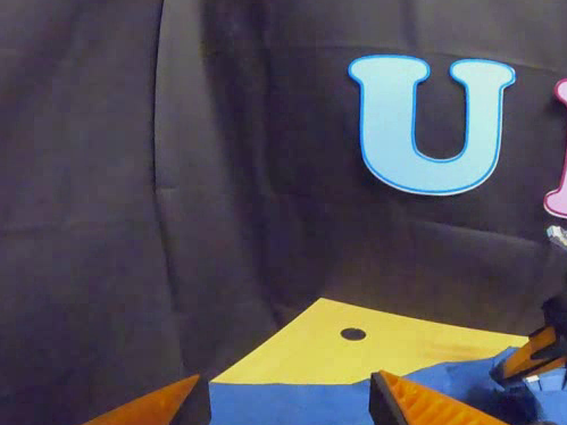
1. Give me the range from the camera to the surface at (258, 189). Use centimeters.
~81.2 centimeters
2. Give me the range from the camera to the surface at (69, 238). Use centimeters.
~61.5 centimeters
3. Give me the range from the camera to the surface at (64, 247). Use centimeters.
~60.6 centimeters
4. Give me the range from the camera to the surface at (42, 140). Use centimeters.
~56.1 centimeters
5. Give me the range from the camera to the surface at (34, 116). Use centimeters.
~54.2 centimeters
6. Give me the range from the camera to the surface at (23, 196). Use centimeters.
~54.1 centimeters
